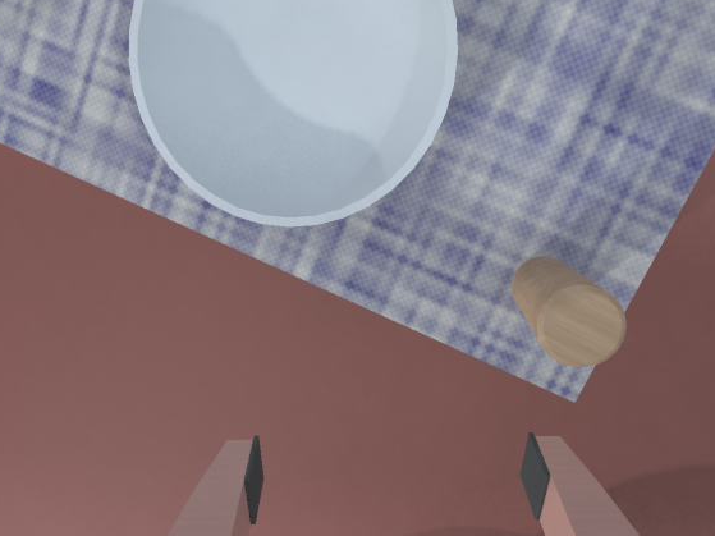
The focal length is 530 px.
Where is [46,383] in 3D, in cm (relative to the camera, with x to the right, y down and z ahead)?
(-13.2, 4.9, 22.6)

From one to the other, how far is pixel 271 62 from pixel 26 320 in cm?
14.8

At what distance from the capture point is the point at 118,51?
199mm

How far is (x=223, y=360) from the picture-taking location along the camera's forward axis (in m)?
0.210

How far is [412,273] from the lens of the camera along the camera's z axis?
0.629ft

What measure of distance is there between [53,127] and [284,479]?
0.543ft

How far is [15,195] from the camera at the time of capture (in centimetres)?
21.5

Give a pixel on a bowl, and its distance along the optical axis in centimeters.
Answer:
(293, 85), 18.6 centimeters

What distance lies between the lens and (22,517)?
0.239 m

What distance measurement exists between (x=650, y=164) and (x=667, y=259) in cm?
3.2

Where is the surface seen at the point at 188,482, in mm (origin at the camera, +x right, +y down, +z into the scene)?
(-71, 90, 221)

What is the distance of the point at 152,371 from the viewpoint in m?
0.216

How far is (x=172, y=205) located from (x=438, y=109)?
10.8 centimetres

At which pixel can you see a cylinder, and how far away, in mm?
[568, 312], 127 mm

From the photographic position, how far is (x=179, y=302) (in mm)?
210

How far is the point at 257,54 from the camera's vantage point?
0.611ft
